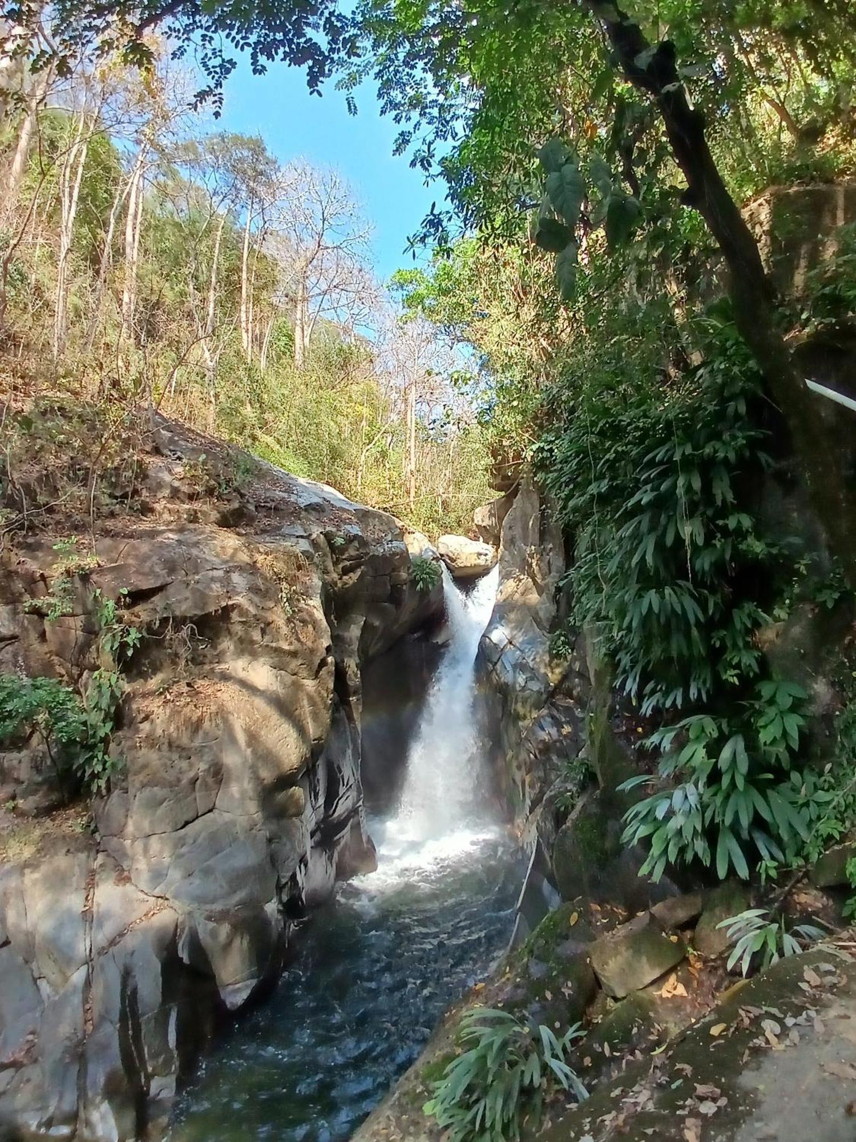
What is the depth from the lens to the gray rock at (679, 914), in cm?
430.5
